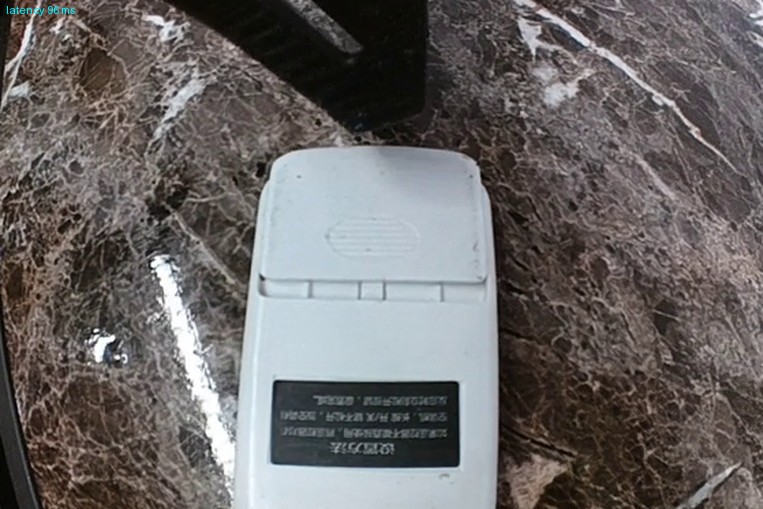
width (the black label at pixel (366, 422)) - 1.7 cm
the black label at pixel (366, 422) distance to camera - 8.9 cm
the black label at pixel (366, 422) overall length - 3.7 cm
